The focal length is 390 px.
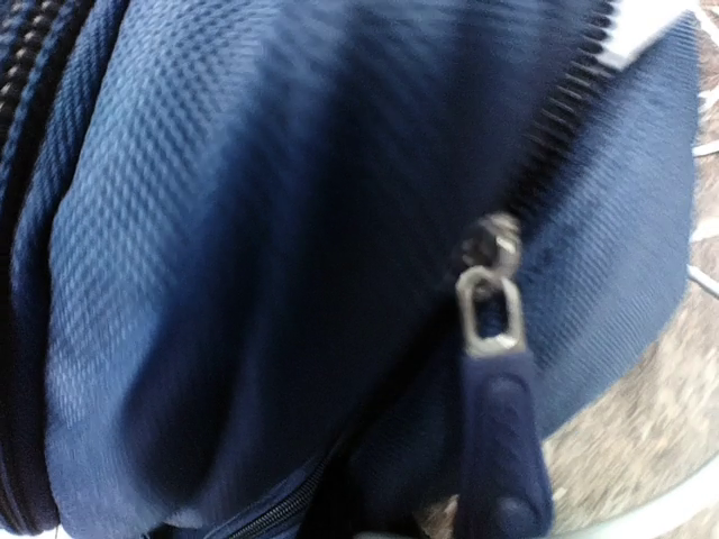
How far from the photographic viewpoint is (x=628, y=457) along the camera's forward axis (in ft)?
0.30

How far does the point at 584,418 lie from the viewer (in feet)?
0.34

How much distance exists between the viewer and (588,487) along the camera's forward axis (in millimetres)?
94

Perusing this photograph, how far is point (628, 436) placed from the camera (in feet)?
0.31

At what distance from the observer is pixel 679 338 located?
3.66 inches

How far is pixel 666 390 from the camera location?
0.296 feet

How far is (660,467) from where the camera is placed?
82 millimetres

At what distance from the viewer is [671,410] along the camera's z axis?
87 mm
